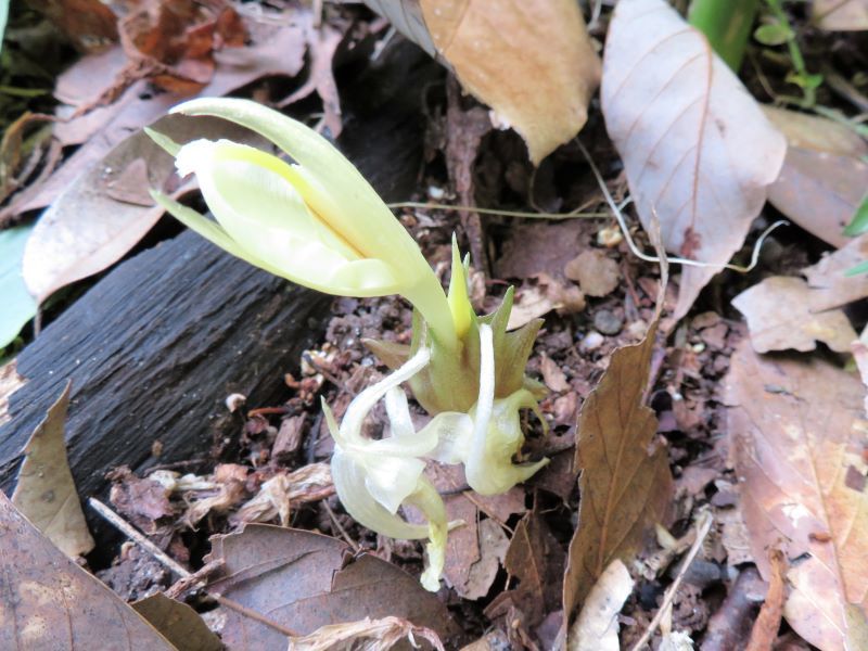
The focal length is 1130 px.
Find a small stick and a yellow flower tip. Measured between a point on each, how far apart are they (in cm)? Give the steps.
Small stick: at (179, 569), depth ≈ 18.7 cm
Yellow flower tip: at (459, 293), depth ≈ 17.4 cm
Difference in the image plane ≈ 6.5 cm
Depth difference = 18.7 - 17.4 = 1.3 cm
Distance = √(difference in the image plane² + depth difference²) = √(6.5² + 1.3²) = 6.6 cm
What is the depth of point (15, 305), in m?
0.222
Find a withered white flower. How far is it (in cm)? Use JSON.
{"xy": [390, 468], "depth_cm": 17.2}
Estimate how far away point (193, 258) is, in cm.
21.8
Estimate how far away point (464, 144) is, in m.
0.233
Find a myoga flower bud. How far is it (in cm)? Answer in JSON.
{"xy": [303, 213], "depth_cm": 16.1}
